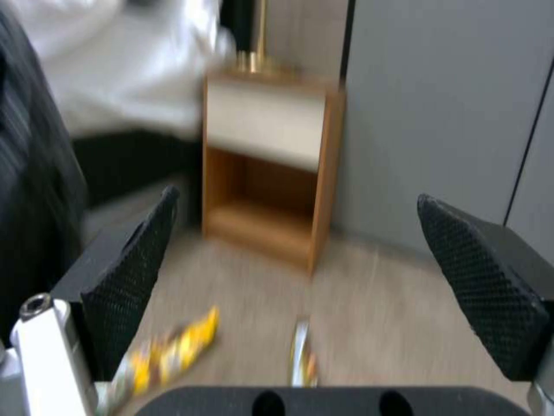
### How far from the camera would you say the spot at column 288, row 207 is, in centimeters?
104.8

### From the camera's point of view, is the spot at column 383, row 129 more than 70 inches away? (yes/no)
No

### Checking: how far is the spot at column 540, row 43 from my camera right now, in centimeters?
72.1

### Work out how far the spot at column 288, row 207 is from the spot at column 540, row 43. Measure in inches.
30.8

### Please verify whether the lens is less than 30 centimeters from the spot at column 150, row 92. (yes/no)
No

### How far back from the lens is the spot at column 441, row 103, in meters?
0.831

